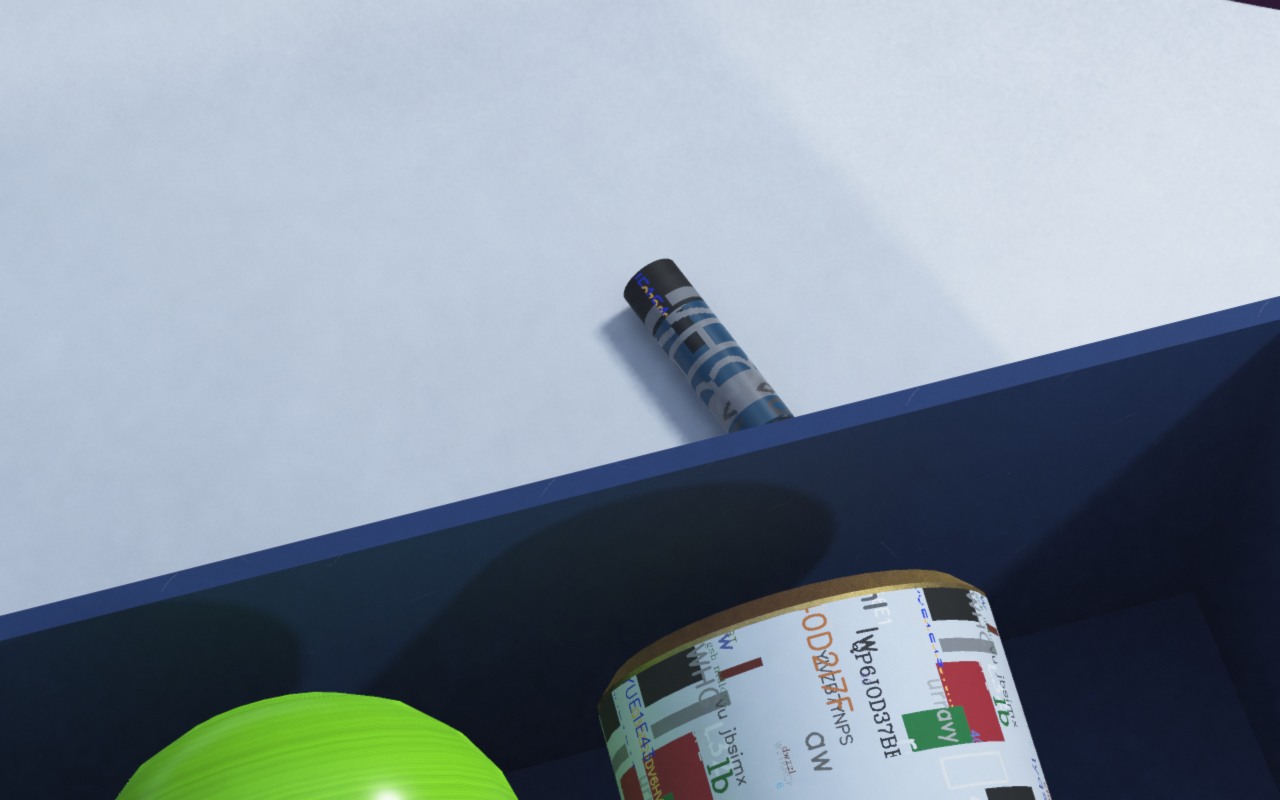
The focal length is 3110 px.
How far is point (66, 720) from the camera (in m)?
0.582
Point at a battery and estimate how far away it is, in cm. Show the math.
Position in the image: (702, 348)
Endpoints: (680, 371), (729, 333)
Span in pixels = √((729 − 680)² + (371 − 333)²) = 62 px
Physical span ≈ 1.4 cm
Depth = focal length × physical span ÷ span in pixels = 3110 × 1.4 ÷ 62 = 70.2 cm
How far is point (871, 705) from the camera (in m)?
0.528
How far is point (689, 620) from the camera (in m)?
0.625
